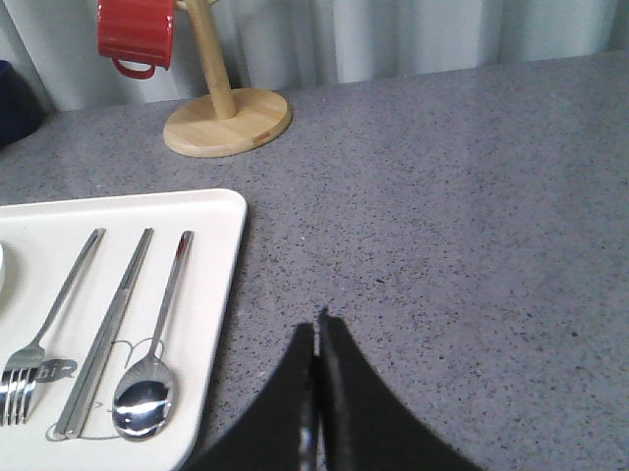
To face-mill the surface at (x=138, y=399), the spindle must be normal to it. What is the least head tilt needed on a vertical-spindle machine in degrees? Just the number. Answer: 15
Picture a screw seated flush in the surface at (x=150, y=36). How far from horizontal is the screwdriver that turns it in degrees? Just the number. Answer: 6
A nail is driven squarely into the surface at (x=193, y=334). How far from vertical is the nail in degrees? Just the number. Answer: 1
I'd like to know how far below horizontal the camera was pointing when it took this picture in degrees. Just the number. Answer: 41
